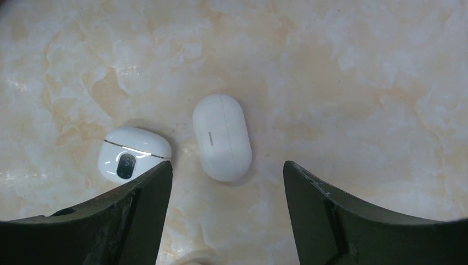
Query: Camera distance of the closed white pill-shaped case?
Result: The camera is 174 mm from the closed white pill-shaped case.
Query: Estimate, in the real 3D scene, the distance from the closed white pill-shaped case @ (222,137) to the black display @ (132,160).
Result: Just about 68 mm.
Query: Along its longest axis, how long is the closed white pill-shaped case?
Result: 66 mm.
Query: check: width of the closed white pill-shaped case < 70 mm? True or false?
Result: True
